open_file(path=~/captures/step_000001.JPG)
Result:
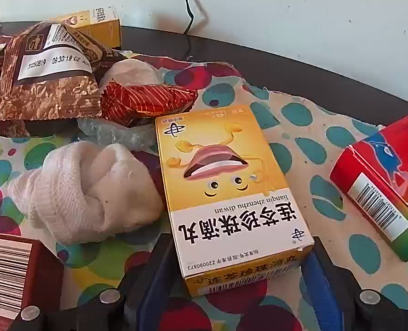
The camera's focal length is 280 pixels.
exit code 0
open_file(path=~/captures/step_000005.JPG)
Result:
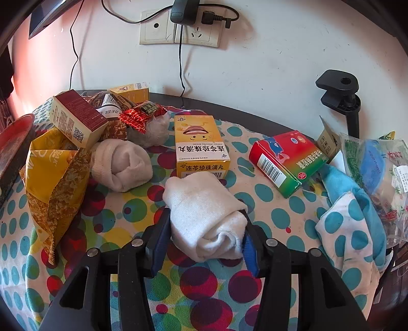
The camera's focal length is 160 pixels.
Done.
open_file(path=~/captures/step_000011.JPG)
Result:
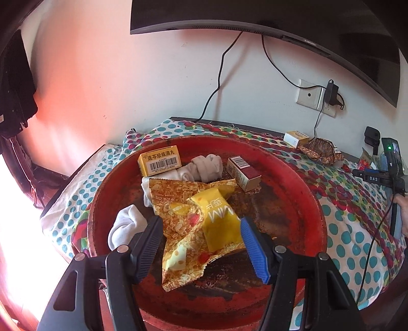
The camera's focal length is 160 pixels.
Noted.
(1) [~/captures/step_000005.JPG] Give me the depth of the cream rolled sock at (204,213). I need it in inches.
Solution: around 3.9 inches
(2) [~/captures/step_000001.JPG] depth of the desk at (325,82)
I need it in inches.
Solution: around 9.3 inches
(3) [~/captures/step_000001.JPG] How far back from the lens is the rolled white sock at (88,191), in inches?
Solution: around 4.3 inches
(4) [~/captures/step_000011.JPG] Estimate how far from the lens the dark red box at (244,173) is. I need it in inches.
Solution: around 9.5 inches
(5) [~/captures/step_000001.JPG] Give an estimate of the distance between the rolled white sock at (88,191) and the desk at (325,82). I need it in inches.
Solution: around 8.7 inches
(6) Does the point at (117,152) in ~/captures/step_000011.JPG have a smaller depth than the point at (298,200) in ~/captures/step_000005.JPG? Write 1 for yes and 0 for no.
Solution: 0
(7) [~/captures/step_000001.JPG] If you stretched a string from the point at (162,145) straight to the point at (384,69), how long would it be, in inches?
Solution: around 9.6 inches
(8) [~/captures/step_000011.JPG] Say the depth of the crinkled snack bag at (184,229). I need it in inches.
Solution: around 6.1 inches
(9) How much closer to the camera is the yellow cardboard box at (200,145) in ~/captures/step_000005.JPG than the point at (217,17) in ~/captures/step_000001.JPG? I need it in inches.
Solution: 4.0 inches
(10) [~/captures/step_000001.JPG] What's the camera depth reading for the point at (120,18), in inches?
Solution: around 11.3 inches
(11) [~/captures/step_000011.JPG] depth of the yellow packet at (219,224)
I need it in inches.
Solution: around 5.2 inches
